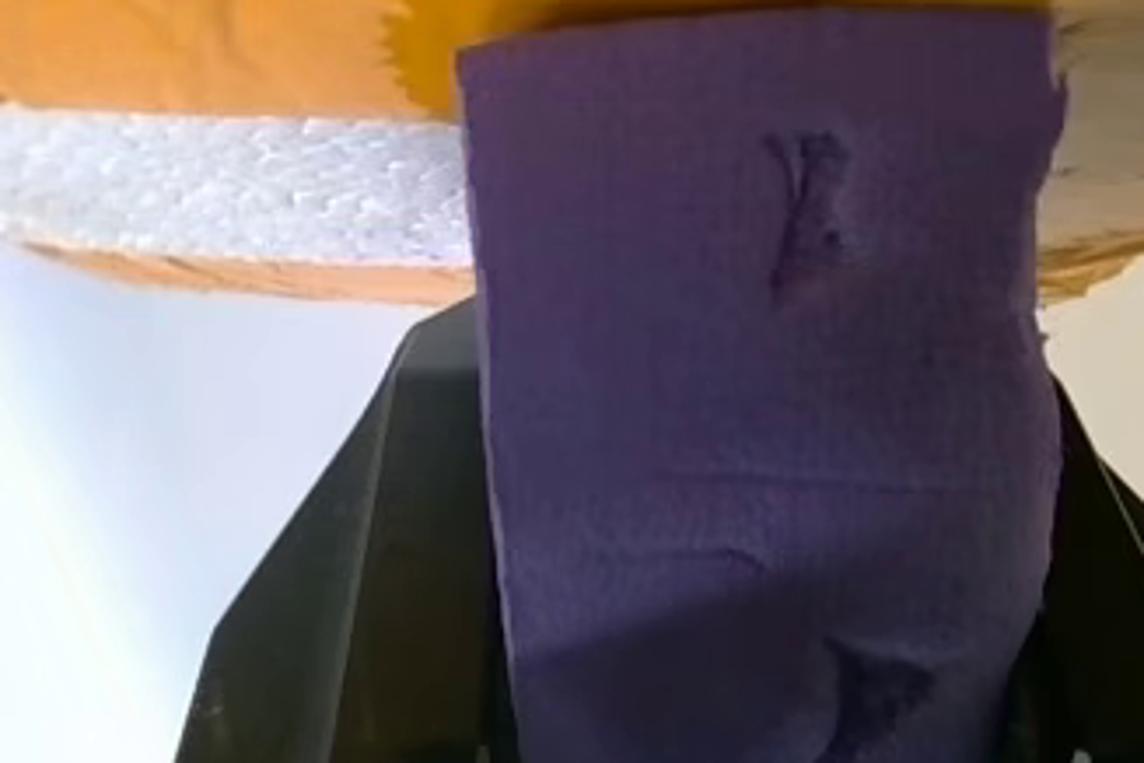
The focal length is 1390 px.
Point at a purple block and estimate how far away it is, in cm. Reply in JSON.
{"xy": [774, 407], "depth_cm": 6.1}
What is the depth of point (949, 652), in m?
0.064
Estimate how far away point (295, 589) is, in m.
0.068
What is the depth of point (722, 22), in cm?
5.9
